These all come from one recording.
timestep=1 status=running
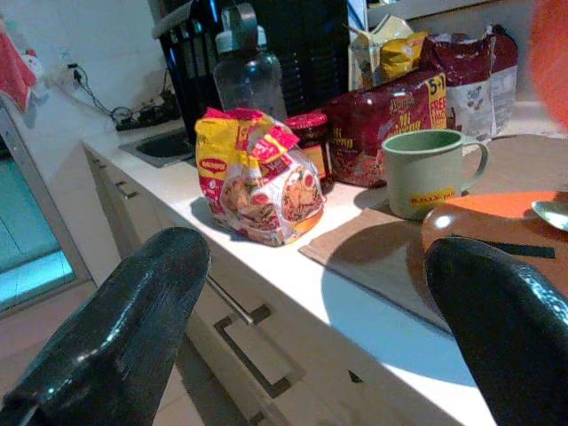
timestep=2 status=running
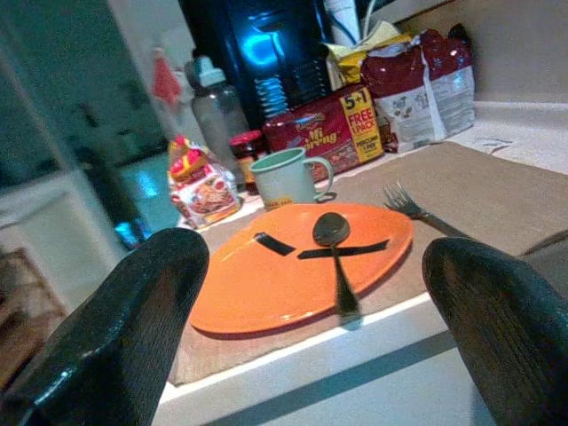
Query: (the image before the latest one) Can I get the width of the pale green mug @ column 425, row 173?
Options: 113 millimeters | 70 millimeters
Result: 113 millimeters
